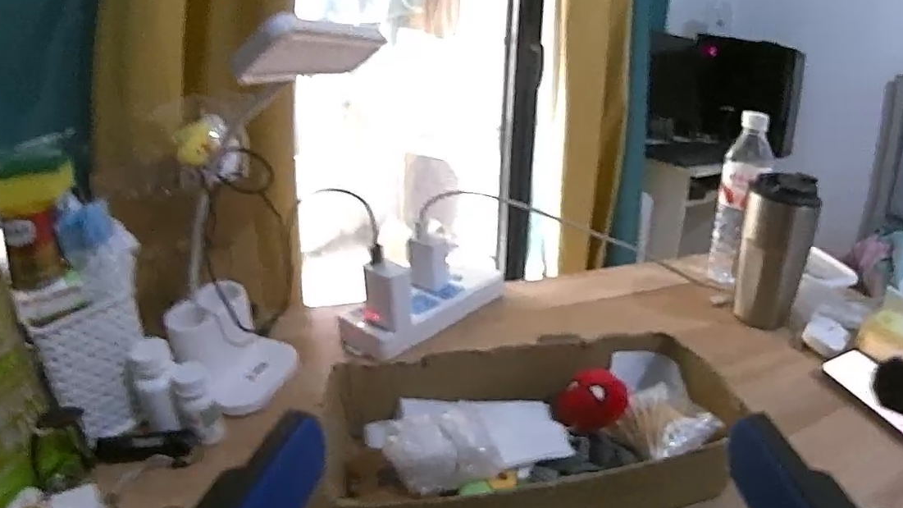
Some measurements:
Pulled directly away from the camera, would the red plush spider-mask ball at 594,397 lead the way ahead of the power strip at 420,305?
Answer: no
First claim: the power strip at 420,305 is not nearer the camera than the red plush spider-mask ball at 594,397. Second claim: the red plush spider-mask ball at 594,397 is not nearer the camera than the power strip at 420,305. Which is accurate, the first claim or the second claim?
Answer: the first claim
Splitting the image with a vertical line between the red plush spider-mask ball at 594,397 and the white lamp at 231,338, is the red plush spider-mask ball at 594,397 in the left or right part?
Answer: right
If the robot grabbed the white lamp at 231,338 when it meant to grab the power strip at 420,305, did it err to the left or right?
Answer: left
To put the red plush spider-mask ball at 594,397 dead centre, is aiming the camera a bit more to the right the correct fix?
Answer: yes
